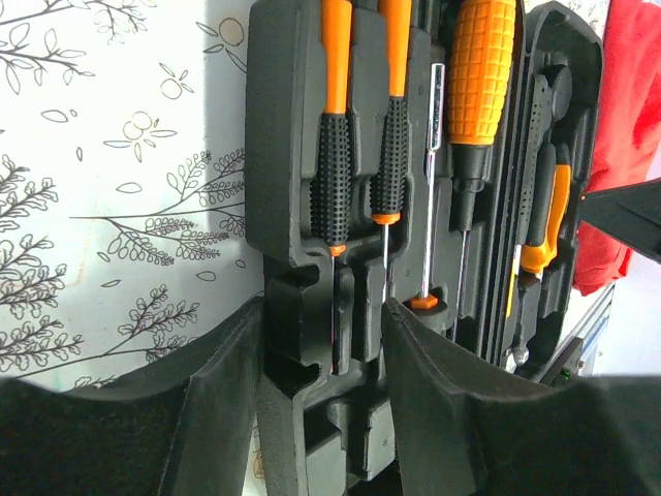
Q: How far from the camera would you say point x=377, y=123 is?
a: 219 mm b: 136 mm c: 353 mm
A: b
Q: does point x=231, y=473 exceed 200 mm in distance from the camera
a: Yes b: No
A: b
Q: Distance of point x=535, y=284 from the lens?
a: 292 mm b: 88 mm c: 48 mm d: 160 mm
A: a
Q: Order point x=492, y=20 and point x=641, y=243 by distance to the camera: which is closest?
a: point x=641, y=243 b: point x=492, y=20
A: b
Q: What's the range from the camera to point x=347, y=427?
a: 80 mm b: 384 mm c: 175 mm d: 36 mm
A: c
Q: How far is point x=405, y=86 from where the picture was taken?
a: 209 mm b: 304 mm c: 99 mm d: 144 mm
A: d
Q: What's the 3D distance point x=231, y=473 to point x=405, y=86?
a: 264 mm b: 34 mm c: 68 mm d: 134 mm
A: d
